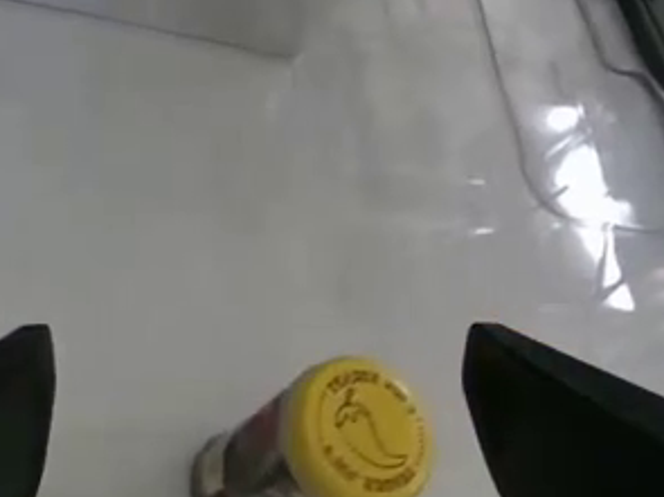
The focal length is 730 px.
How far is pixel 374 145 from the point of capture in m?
0.451

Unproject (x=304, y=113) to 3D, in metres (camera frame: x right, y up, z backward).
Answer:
(-0.017, 0.080, -0.437)

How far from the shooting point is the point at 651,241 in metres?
0.524

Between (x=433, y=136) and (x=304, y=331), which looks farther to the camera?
(x=433, y=136)

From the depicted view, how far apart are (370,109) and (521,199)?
112mm

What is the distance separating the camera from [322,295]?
38.3 centimetres

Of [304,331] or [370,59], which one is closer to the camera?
[304,331]

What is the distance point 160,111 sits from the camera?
38.8 cm

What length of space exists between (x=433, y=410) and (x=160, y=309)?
0.147 meters

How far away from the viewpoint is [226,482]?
0.276 metres

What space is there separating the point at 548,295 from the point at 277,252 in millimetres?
173

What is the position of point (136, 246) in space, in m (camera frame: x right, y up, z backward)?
(-0.095, 0.001, -0.345)

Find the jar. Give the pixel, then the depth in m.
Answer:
(336, 450), 0.224 m

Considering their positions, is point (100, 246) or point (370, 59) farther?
point (370, 59)

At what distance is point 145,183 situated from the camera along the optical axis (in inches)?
14.31

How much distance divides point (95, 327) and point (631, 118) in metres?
0.439

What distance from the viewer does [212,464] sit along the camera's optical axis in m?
0.290

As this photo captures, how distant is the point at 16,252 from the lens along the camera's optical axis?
31.5 centimetres
